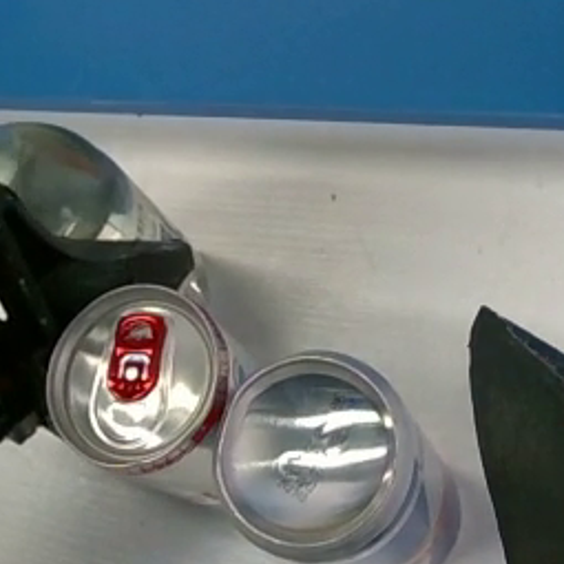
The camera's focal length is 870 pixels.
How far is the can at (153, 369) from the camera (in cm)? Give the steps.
Actual size ≈ 4.9 cm
Edge pixels: (120, 471), (179, 295)
Size in pixels = √((179 - 120)² + (471 - 295)²) = 186 px
Distance = focal length · actual size / size in pixels = 870 · 4.9 / 186 = 22.9 cm
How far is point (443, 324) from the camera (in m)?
0.353
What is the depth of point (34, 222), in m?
0.264
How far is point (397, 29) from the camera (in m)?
0.406
